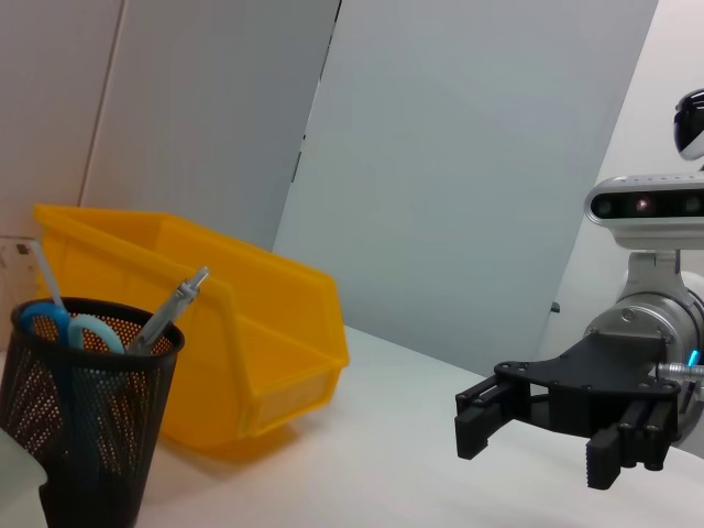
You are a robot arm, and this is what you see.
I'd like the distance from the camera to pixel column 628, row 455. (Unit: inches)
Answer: 12.6 in
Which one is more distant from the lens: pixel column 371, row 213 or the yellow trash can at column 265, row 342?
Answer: pixel column 371, row 213
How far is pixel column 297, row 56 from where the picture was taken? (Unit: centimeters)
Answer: 80.8 cm
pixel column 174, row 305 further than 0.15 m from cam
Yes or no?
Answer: yes
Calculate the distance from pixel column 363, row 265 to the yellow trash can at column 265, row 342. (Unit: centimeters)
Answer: 39.1 cm
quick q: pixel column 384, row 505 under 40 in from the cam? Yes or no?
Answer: yes
